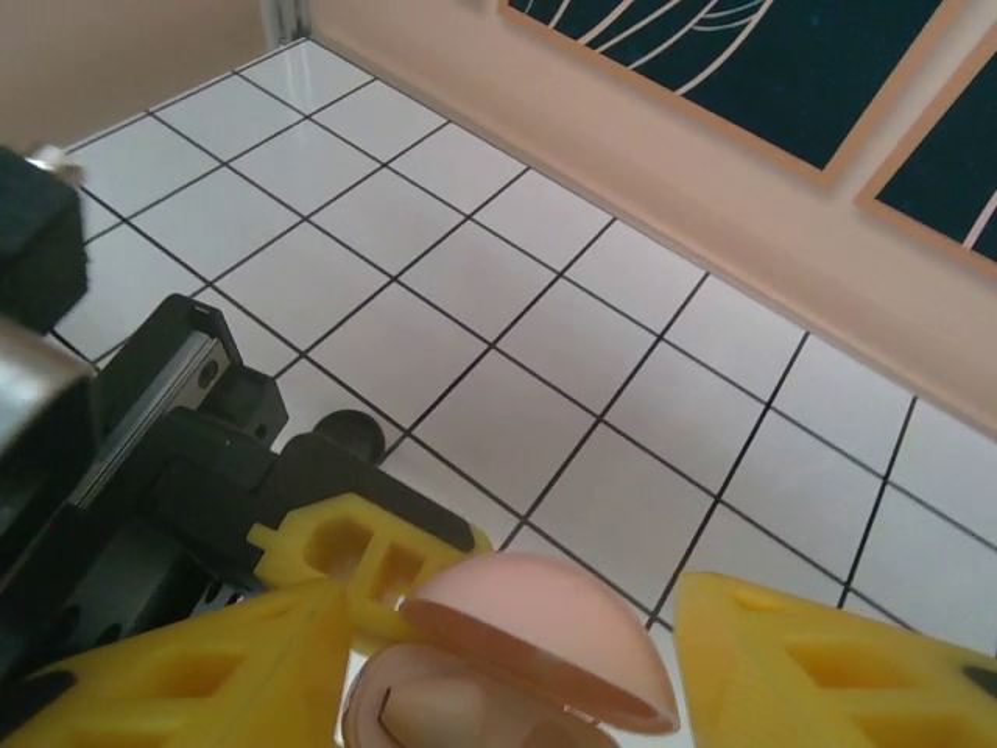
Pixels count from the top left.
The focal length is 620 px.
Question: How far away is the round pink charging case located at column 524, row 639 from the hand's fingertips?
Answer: 0.5 cm.

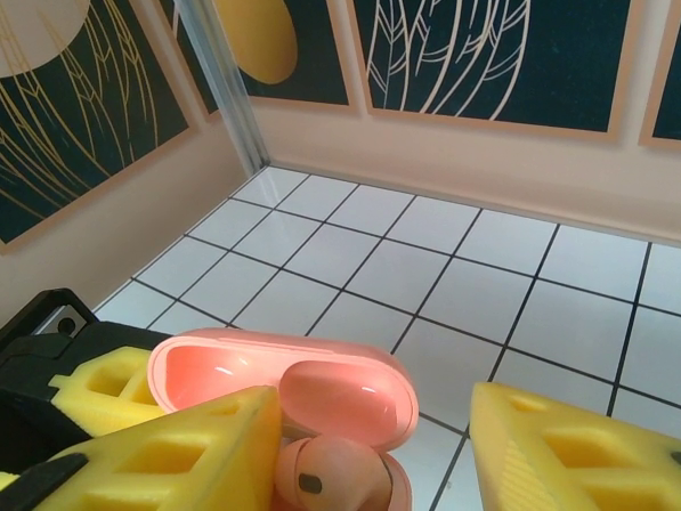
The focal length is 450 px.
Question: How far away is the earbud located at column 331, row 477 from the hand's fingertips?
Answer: 1.6 cm.

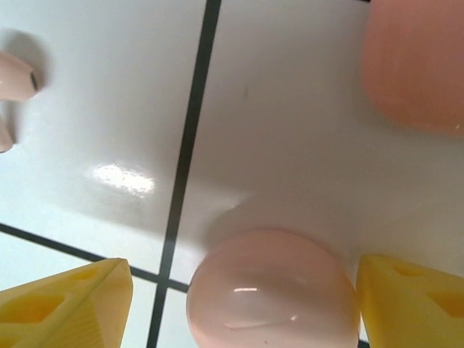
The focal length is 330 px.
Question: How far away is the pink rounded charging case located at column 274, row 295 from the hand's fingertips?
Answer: 1.0 cm.

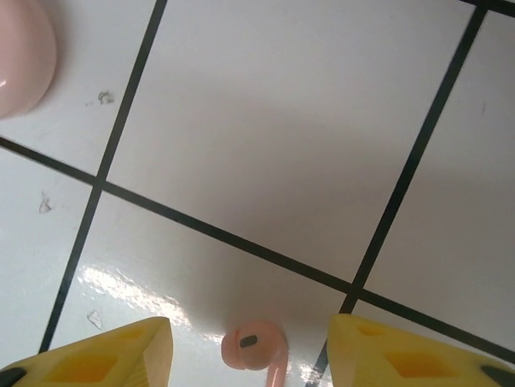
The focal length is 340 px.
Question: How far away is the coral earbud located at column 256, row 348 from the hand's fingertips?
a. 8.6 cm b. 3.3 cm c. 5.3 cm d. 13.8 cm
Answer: b. 3.3 cm

